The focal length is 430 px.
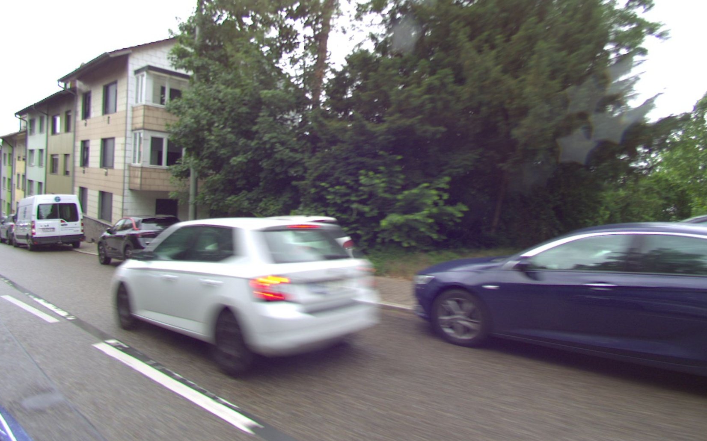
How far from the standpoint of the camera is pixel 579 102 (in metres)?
10.0

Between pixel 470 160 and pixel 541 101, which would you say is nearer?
pixel 541 101

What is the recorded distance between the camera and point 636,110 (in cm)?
1070

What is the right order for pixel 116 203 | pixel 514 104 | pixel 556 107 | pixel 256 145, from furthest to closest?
pixel 116 203, pixel 256 145, pixel 556 107, pixel 514 104

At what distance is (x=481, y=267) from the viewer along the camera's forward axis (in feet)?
16.3

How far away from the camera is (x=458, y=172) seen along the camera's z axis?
416 inches

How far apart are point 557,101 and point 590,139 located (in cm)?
178

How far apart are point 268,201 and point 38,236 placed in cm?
1188

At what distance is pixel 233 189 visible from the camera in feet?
48.2

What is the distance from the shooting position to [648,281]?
392 cm

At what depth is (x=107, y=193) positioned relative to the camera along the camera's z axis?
2114 centimetres

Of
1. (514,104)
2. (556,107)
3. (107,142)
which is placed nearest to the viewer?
(514,104)

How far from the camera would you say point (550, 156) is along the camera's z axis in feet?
34.5

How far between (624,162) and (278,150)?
9.05 m

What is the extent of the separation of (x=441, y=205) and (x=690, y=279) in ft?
22.4

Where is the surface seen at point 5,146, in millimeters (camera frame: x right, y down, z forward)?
(-40245, -8339, 47868)

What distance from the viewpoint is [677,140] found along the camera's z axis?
10.8 meters

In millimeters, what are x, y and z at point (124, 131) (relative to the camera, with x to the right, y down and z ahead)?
(-10707, -4042, 19503)

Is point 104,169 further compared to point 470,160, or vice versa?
point 104,169

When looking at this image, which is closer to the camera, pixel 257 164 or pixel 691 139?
pixel 691 139

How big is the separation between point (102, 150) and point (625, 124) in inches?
914

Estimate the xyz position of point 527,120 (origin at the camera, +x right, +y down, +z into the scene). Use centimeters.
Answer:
(391, -220, 970)

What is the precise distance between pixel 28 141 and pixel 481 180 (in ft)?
133
